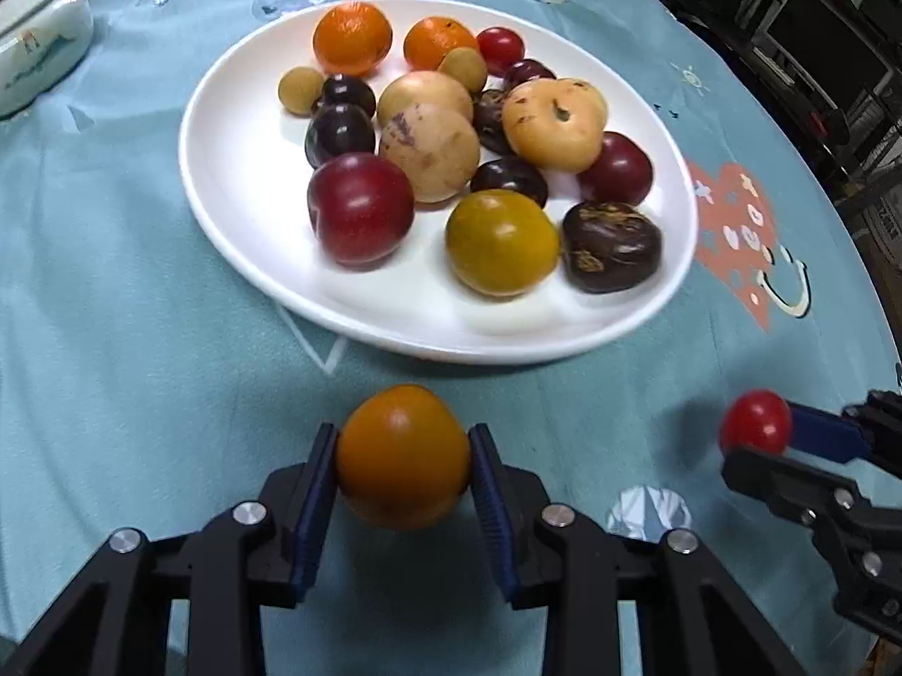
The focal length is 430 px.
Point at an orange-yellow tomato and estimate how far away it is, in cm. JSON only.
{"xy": [403, 456], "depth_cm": 10.3}
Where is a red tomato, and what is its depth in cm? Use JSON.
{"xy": [757, 422], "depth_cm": 10.2}
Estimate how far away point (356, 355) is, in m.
0.15
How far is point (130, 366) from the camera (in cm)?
14.3
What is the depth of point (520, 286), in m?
0.15
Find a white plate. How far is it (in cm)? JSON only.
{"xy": [246, 172], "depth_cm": 17.3}
